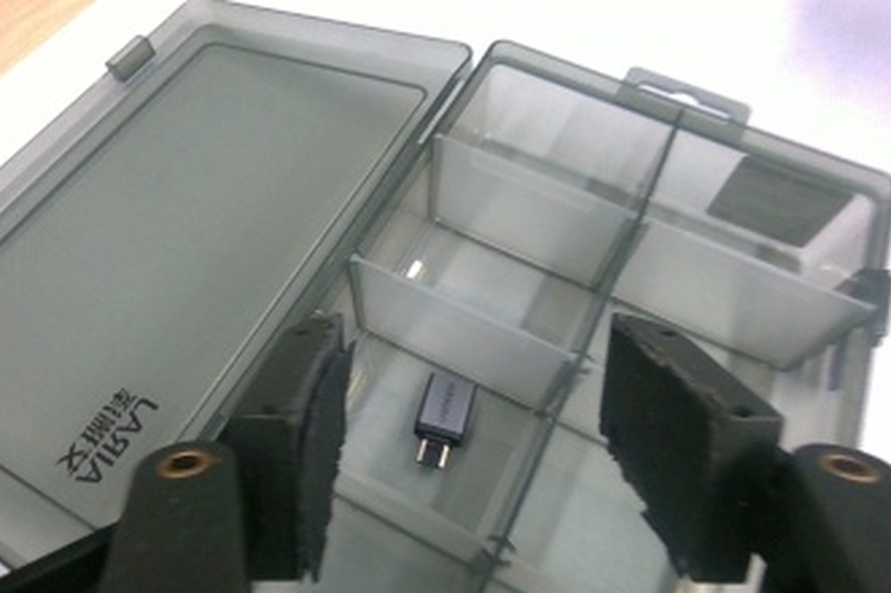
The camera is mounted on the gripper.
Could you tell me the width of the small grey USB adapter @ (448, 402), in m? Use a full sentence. A gripper closing on the small grey USB adapter @ (448, 402) needs an opening of about 0.015 m.
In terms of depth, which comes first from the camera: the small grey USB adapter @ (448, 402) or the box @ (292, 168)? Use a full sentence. The small grey USB adapter @ (448, 402) and the box @ (292, 168) differ in depth, and the closer of them is the small grey USB adapter.
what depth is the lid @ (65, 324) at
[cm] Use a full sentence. Relative to the camera, the lid @ (65, 324) sits at a depth of 18.5 cm.
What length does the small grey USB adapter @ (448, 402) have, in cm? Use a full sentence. The actual length of the small grey USB adapter @ (448, 402) is close to 2.7 cm.
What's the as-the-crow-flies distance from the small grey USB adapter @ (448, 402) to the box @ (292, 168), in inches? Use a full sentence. The direct distance between the small grey USB adapter @ (448, 402) and the box @ (292, 168) works out to 4.2 in.
